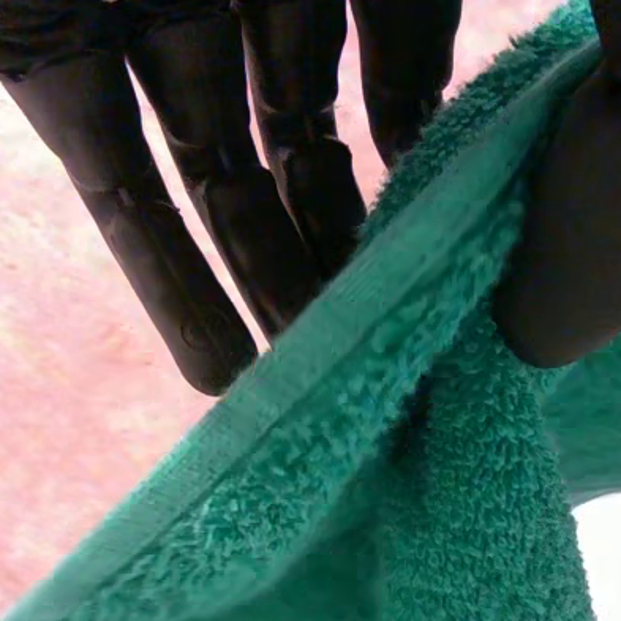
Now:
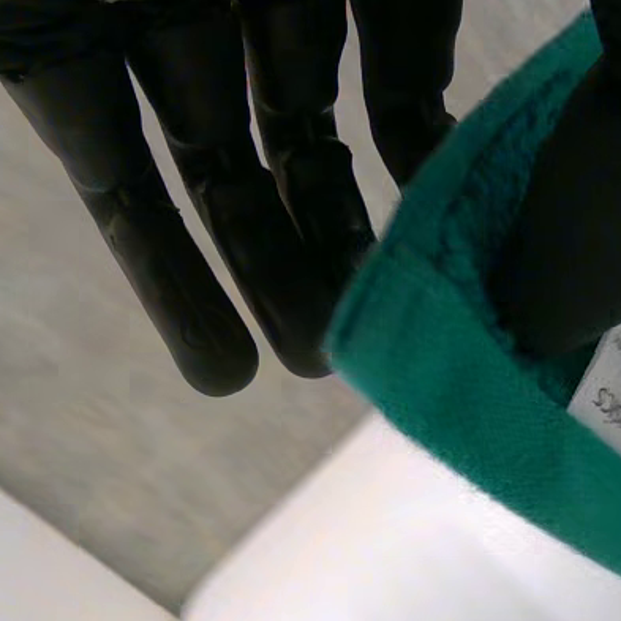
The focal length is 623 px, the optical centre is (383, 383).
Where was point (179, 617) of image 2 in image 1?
out of view
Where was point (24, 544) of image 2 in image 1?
out of view
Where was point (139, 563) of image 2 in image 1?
out of view
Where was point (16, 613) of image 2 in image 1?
out of view
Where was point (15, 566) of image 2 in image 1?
out of view
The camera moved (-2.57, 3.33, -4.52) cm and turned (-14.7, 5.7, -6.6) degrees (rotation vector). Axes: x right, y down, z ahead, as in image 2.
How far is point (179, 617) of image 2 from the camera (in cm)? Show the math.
Same point in image 1: out of view, so can't triangulate
Depth: about 67.8 cm
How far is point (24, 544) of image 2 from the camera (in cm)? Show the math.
Same point in image 1: out of view, so can't triangulate
Depth: about 56.2 cm
